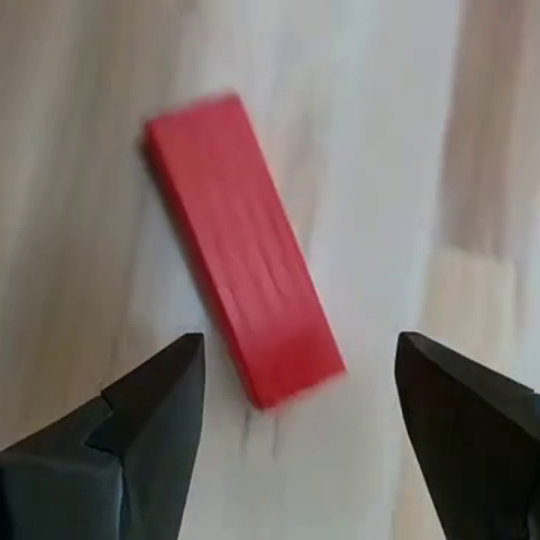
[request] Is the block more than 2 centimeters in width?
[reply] yes
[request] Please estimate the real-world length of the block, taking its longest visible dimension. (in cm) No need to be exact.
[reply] 9
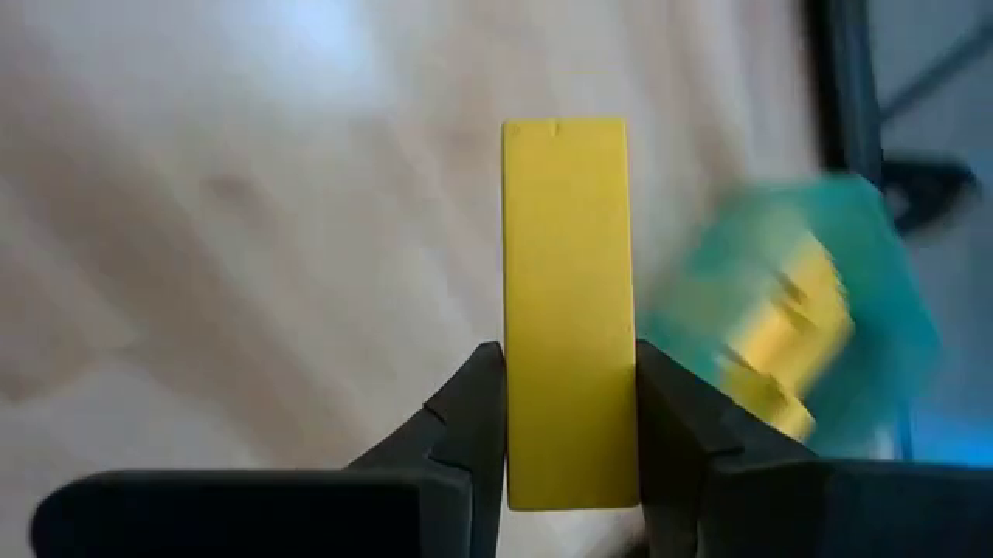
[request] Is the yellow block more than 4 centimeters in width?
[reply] no
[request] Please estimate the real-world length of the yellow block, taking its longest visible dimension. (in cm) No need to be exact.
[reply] 7
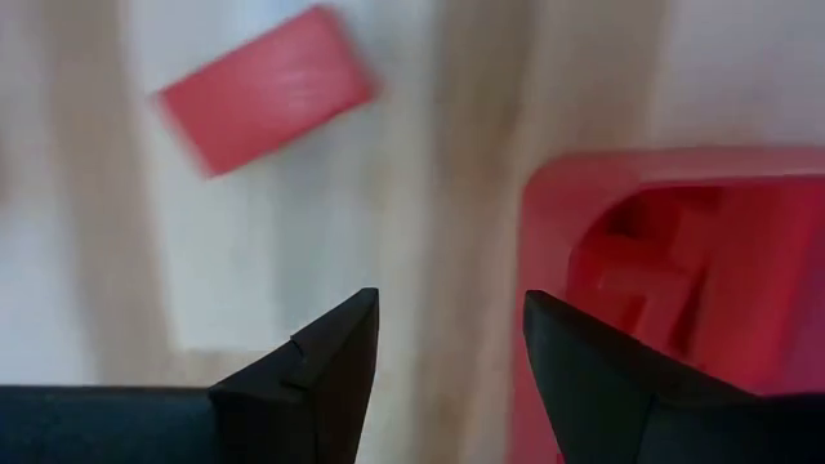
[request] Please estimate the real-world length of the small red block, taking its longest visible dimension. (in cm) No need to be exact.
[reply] 6
